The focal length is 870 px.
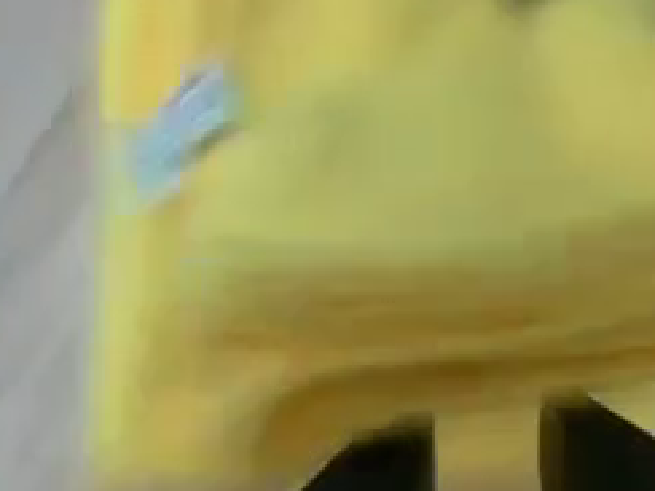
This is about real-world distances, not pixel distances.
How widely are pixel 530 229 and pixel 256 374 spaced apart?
0.041m

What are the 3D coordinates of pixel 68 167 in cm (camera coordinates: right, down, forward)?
(-4.7, -1.4, 16.5)

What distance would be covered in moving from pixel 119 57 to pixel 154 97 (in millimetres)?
12

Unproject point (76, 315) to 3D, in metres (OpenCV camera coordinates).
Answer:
(-0.045, 0.013, 0.160)

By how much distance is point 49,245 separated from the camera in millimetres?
162

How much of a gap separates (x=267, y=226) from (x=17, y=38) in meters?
0.080

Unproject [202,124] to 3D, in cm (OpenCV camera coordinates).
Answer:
(-1.8, -1.8, 13.4)

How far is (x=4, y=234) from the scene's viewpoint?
6.41 inches

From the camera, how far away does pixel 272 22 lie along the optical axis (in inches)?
5.58

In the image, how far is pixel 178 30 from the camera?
14.2 cm

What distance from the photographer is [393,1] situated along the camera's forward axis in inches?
5.68

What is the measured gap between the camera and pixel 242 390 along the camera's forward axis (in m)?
0.115

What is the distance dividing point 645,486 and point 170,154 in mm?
86

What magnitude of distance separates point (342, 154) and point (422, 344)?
30 mm

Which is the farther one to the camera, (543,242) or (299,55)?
(299,55)

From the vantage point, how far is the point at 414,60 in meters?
0.138

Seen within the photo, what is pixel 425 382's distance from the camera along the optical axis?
0.119 metres

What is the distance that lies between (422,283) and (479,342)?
0.011 metres

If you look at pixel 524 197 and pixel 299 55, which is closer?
pixel 524 197

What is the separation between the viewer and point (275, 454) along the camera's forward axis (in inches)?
4.66
